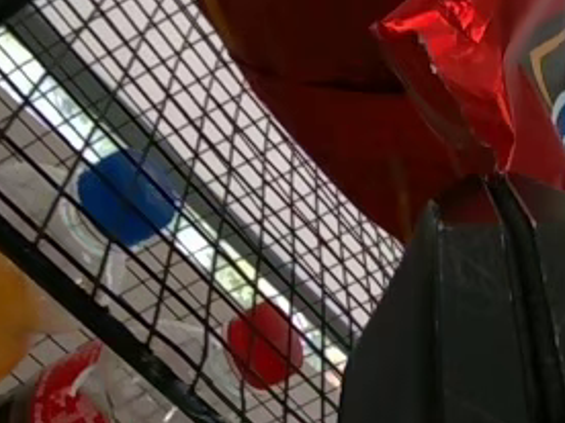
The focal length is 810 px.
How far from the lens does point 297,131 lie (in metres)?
0.135

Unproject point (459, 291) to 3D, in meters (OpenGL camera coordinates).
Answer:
(0.015, -0.007, -0.069)

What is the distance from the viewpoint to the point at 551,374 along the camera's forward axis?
6.2 cm

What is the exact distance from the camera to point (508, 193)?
83 millimetres

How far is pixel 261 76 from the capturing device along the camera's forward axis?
5.31 inches

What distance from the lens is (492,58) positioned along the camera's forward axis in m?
0.088

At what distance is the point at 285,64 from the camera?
0.428 feet

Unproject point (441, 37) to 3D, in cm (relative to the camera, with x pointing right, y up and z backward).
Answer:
(1.7, 1.8, -8.3)

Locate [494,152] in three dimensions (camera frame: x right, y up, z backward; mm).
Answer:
(24, 7, -88)

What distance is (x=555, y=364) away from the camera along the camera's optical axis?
0.204 feet

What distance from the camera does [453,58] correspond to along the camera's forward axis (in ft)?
0.275

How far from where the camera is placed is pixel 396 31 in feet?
0.269
